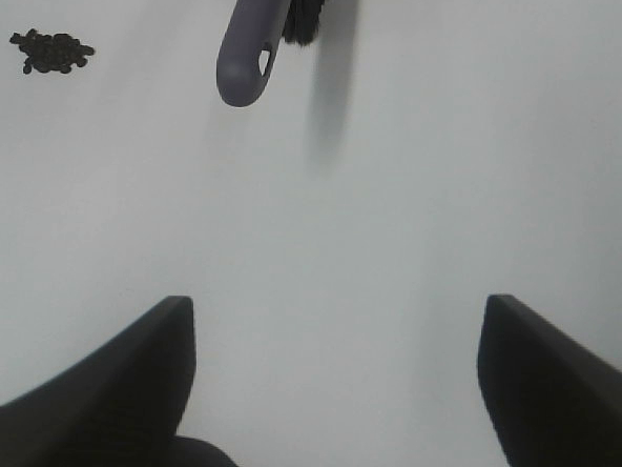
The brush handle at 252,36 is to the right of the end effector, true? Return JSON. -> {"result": false}
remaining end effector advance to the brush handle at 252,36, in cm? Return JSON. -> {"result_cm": 21.4}
